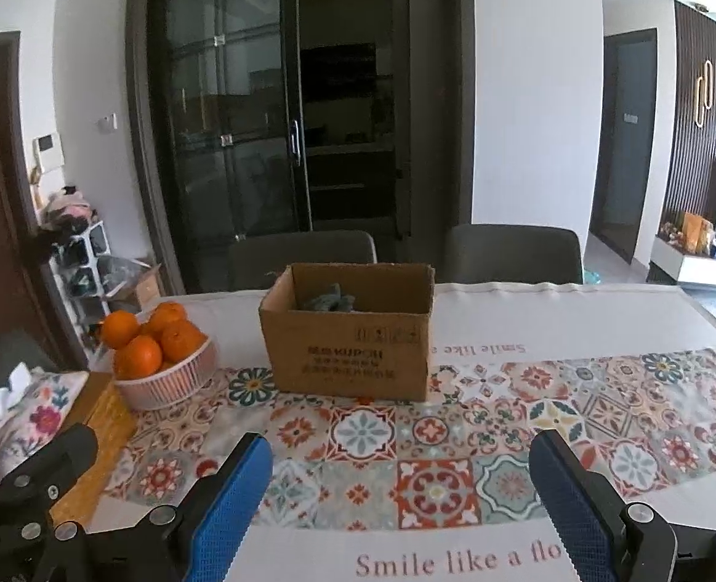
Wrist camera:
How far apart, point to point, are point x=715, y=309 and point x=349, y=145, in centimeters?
about 331.7 centimeters
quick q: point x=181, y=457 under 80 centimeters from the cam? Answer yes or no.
yes
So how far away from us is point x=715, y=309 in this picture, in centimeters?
about 180.0 centimeters
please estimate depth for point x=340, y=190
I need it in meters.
about 3.507 meters
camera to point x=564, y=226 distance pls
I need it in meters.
about 1.584 meters
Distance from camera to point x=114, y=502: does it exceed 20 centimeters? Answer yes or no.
yes
